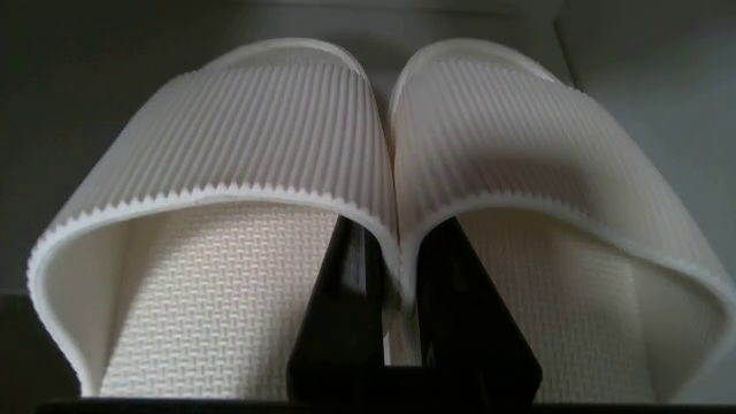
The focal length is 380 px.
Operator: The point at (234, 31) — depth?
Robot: ~24.8 centimeters
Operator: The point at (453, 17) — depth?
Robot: ~25.8 centimeters
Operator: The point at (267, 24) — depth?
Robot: ~24.9 centimeters
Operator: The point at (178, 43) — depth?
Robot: ~23.8 centimeters
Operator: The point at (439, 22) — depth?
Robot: ~25.4 centimeters
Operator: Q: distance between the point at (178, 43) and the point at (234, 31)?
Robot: ~3.5 centimeters
